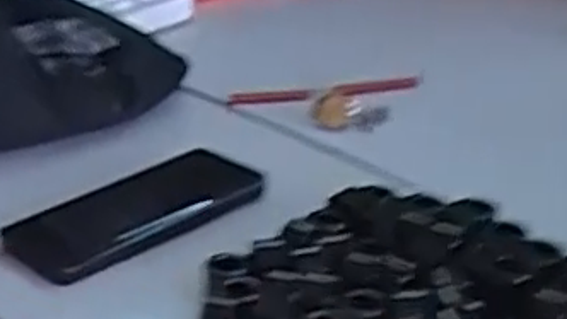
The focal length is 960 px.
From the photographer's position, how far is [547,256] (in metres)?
0.53

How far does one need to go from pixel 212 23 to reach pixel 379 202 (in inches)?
20.90

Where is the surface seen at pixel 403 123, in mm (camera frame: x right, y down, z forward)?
(127, -38, 1027)

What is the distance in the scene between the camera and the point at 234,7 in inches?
43.93

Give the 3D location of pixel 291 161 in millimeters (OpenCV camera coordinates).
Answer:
(6, 1, 716)

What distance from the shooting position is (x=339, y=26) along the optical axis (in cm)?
103.3

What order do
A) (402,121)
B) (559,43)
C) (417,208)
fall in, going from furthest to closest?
(402,121) → (559,43) → (417,208)

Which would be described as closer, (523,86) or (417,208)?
(417,208)

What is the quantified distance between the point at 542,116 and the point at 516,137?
0.04 meters

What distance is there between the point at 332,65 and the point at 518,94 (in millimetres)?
193

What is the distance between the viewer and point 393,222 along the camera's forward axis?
0.55 meters

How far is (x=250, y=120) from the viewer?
77.5cm

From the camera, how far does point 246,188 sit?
0.63 m

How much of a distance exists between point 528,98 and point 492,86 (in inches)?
1.64

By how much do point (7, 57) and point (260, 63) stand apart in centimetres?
35.5

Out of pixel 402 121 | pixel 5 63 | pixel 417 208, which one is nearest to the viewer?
pixel 417 208

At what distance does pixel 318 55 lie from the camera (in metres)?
1.03

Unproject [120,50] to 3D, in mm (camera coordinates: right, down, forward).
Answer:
(-139, -93, 819)

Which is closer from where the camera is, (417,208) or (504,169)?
(417,208)

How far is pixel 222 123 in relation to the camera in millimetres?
779

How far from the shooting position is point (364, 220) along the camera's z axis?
55.8cm

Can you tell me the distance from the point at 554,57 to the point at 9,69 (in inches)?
19.83

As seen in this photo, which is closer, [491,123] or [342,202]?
[342,202]
